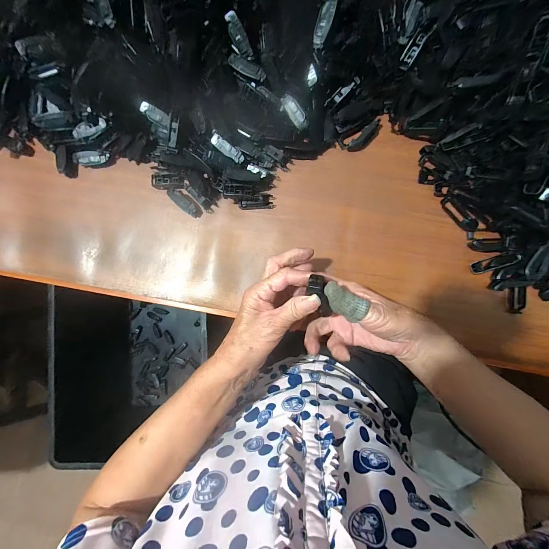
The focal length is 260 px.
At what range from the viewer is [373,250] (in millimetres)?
364

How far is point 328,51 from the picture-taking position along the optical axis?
11.81 inches

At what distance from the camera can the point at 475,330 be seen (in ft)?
1.211

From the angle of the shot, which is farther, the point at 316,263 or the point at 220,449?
the point at 316,263

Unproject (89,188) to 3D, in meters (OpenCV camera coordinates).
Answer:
(-0.278, -0.129, 0.388)

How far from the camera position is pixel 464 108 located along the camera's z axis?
314 mm

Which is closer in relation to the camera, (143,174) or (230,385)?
(230,385)

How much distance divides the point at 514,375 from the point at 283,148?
1.783 ft

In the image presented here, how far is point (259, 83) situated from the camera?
1.043 ft

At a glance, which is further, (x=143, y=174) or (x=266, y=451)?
(x=143, y=174)

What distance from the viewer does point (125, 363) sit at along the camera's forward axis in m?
1.005

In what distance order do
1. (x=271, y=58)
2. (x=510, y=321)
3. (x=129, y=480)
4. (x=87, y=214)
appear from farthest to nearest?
(x=87, y=214) → (x=510, y=321) → (x=271, y=58) → (x=129, y=480)

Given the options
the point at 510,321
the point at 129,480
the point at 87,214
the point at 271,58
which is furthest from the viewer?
the point at 87,214

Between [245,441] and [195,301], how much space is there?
0.185 meters

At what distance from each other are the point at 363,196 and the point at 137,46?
1.079 feet

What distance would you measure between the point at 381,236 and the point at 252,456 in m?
0.312

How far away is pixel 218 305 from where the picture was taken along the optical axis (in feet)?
1.199

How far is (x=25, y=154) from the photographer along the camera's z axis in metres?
0.389

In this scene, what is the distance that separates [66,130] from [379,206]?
0.452 m

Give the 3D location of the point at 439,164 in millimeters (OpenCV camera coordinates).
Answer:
(225, -150, 352)

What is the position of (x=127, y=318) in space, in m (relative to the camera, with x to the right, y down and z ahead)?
(-0.560, 0.169, 0.986)

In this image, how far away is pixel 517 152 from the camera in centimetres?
31.4

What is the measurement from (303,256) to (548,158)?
0.304 metres
